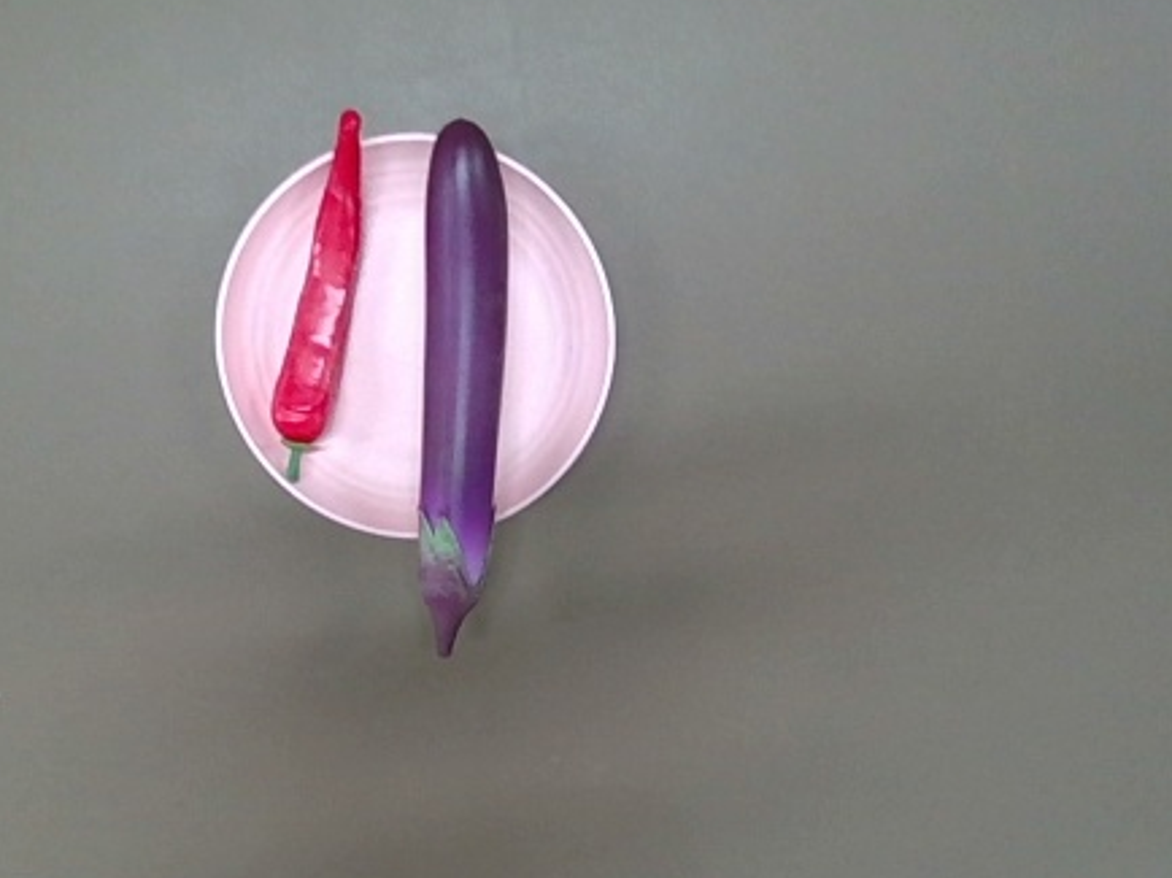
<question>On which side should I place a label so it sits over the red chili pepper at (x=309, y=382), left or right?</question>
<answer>left</answer>
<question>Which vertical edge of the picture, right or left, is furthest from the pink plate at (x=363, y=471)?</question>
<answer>right</answer>
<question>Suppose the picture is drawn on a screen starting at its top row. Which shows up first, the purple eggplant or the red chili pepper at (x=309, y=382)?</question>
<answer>the purple eggplant</answer>
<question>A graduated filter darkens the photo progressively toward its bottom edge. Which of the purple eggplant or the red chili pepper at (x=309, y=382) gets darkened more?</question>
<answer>the red chili pepper</answer>
